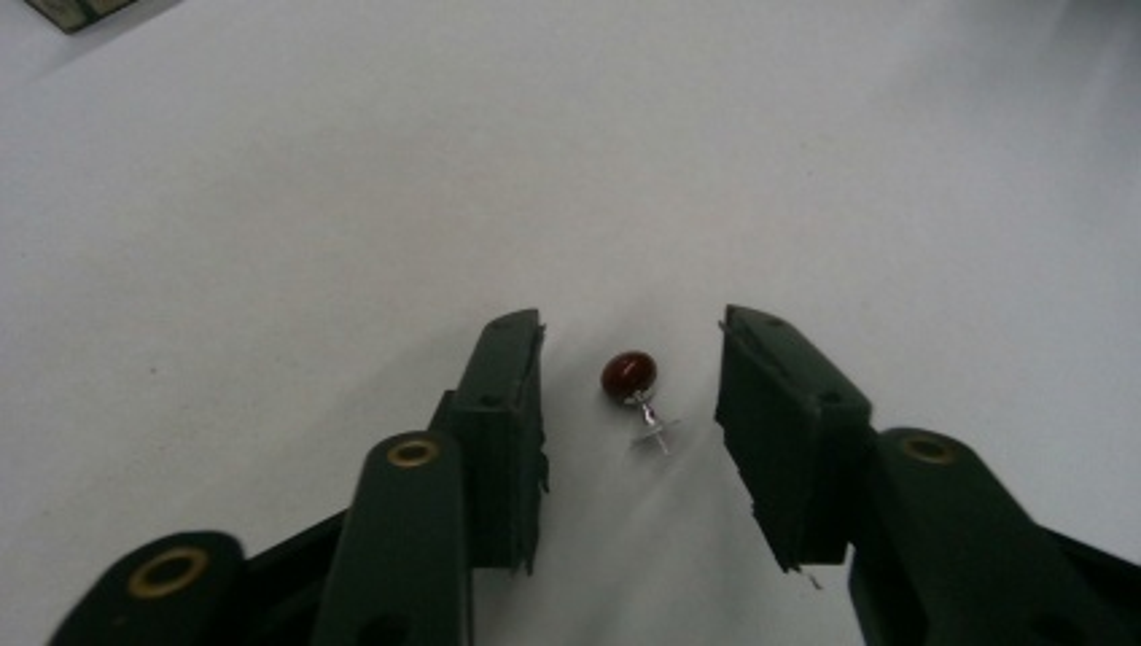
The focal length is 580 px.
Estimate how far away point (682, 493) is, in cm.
11.0
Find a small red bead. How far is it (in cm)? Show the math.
Position in the image: (631, 370)
Edge pixels: (603, 386), (654, 363)
Span in the image = √((654 - 603)² + (386 - 363)²) = 56 px
Physical span ≈ 1.1 cm
Distance from the camera = focal length · physical span / span in the image = 580 · 1.1 / 56 = 11.4 cm
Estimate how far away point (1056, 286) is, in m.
0.142
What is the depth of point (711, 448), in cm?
11.5
